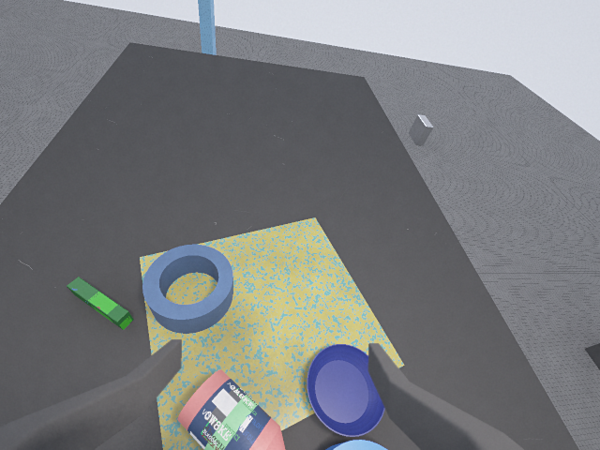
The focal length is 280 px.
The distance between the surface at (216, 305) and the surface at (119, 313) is 121 millimeters.
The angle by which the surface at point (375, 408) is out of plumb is 35°.
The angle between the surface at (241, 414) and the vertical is 70°.
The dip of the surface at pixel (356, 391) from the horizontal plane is 0°.
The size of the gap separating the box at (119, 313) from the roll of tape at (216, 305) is 23 millimeters.
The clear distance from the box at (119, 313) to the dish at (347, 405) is 243 millimeters.
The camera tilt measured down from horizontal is 48°.
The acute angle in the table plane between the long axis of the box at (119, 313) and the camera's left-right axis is 28°.
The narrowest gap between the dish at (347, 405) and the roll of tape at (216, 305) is 138 millimeters.
